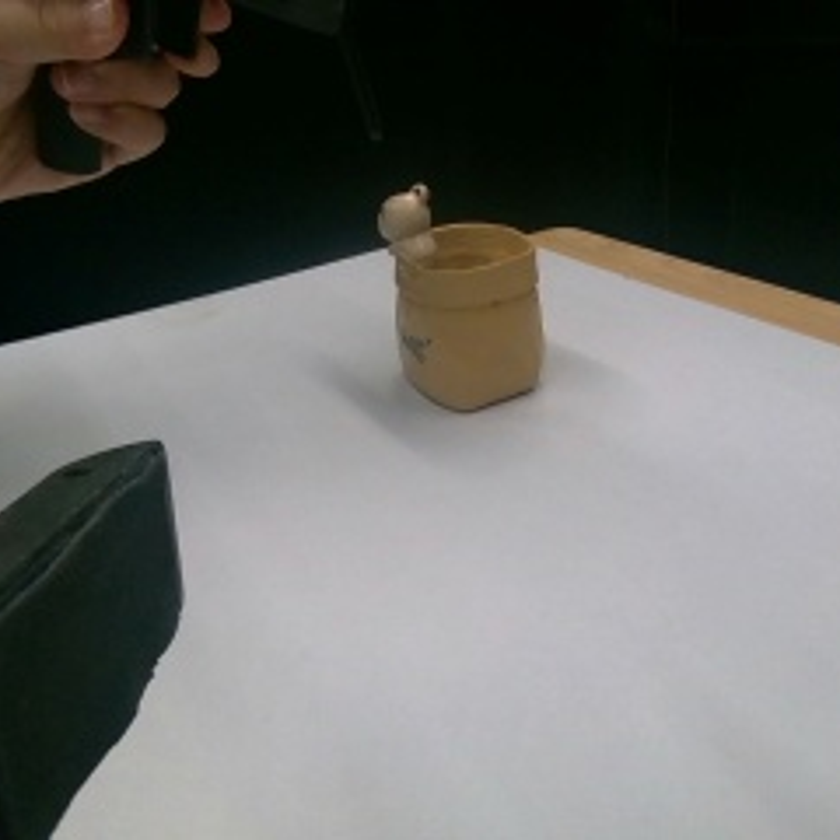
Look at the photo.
distance camera to the tan pot: 368 mm.
the tan pot_width: 70 mm.
